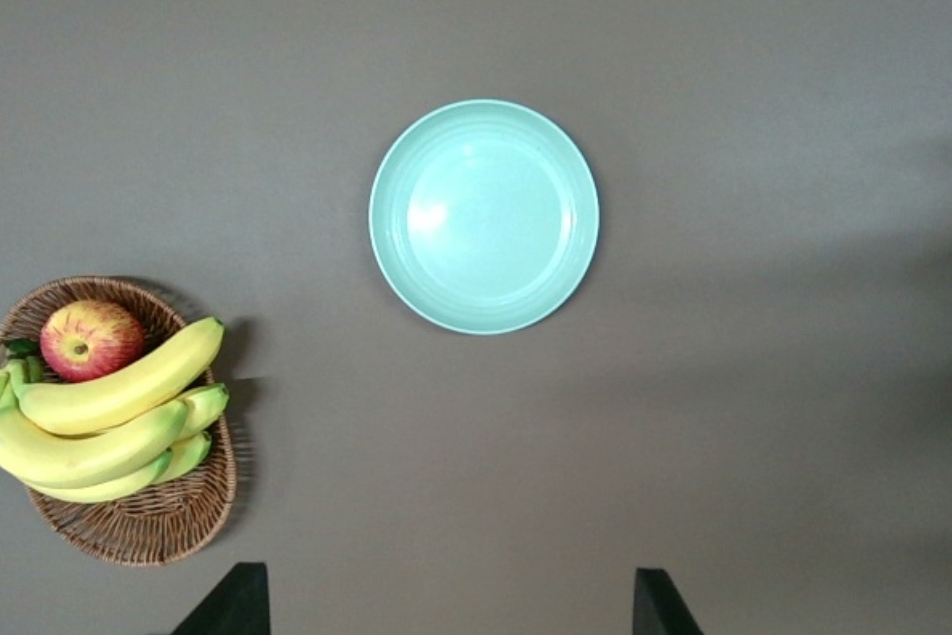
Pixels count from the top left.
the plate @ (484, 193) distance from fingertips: 17.4in
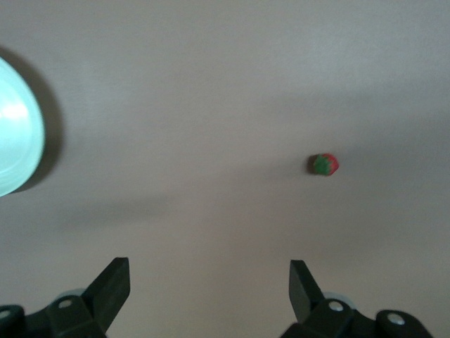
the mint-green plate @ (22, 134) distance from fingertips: 13.2in
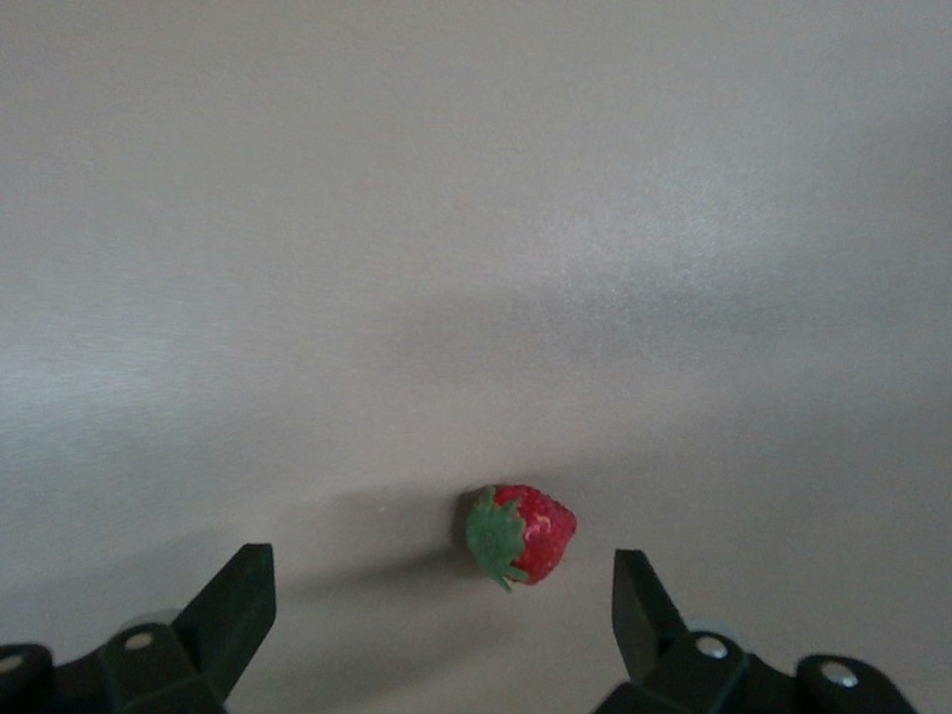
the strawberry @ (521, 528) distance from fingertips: 1.2in
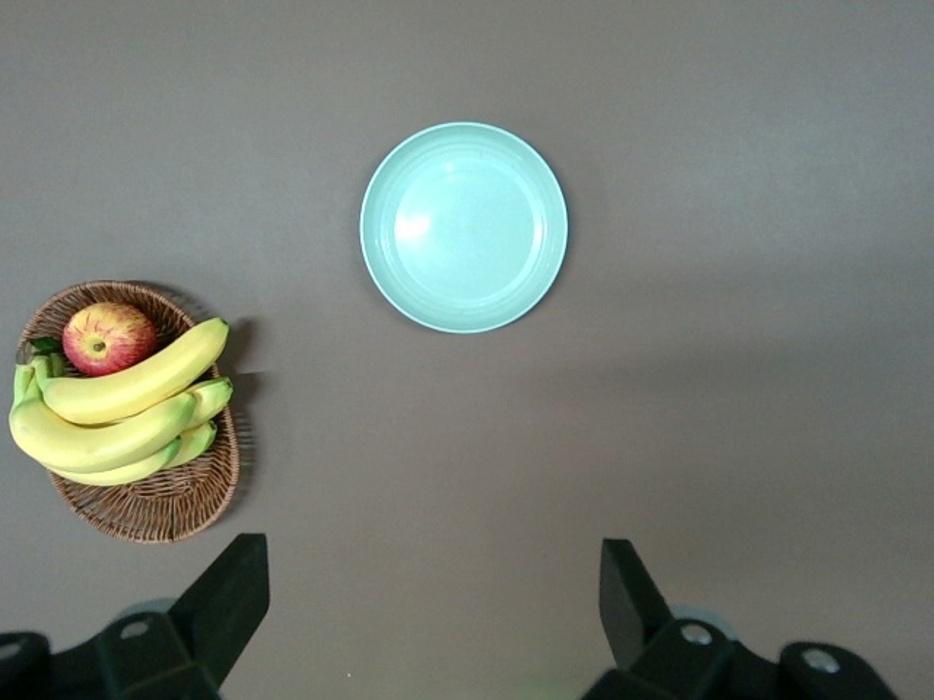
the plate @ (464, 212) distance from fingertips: 17.4in
